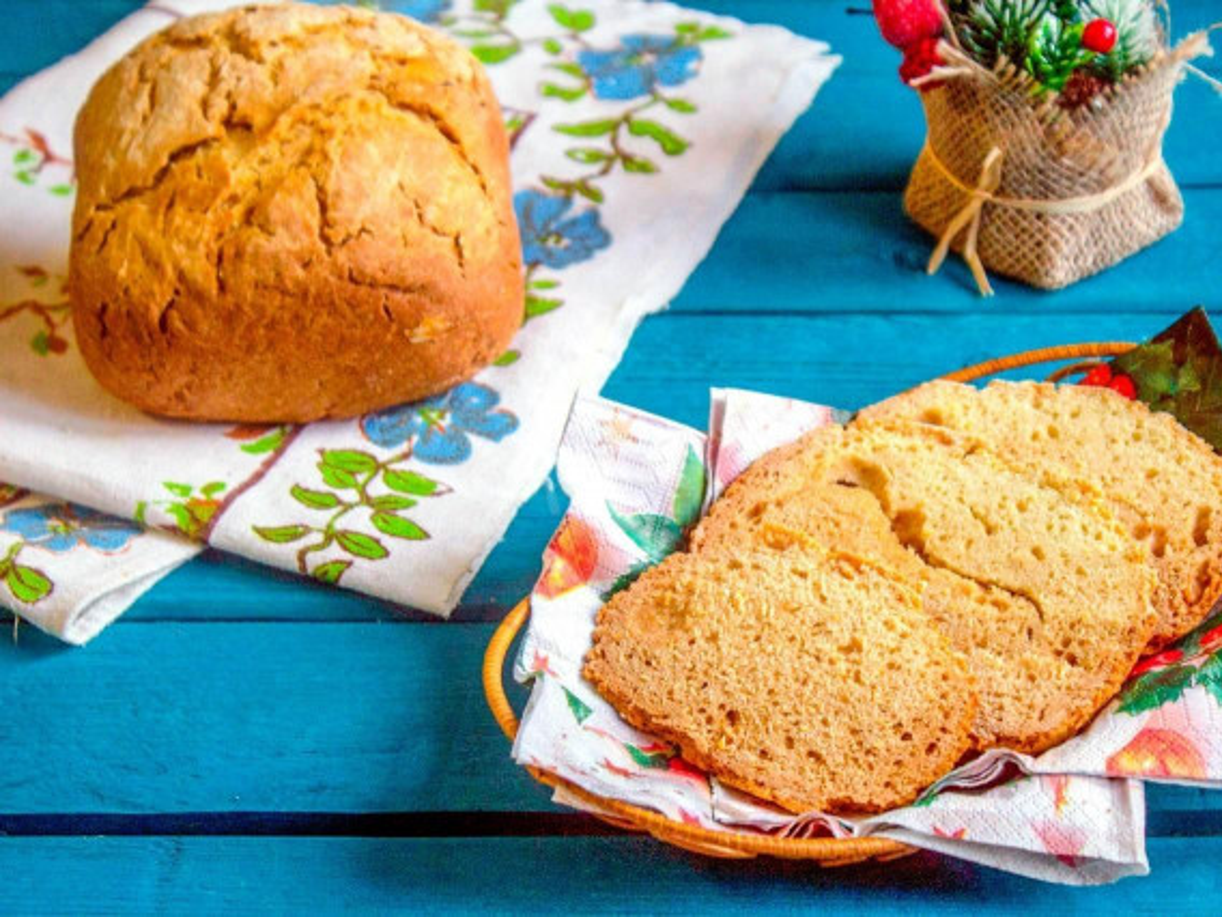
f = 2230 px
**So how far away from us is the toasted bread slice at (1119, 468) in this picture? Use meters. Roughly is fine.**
It's 0.73 meters away.

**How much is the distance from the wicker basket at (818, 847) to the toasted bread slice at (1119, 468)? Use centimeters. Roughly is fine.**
I'd say 18 centimeters.

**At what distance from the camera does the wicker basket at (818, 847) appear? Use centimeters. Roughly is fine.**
About 64 centimeters from the camera.

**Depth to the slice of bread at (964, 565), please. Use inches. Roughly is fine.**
Estimated at 28 inches.

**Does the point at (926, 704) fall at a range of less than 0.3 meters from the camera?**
no

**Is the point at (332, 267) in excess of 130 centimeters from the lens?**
no

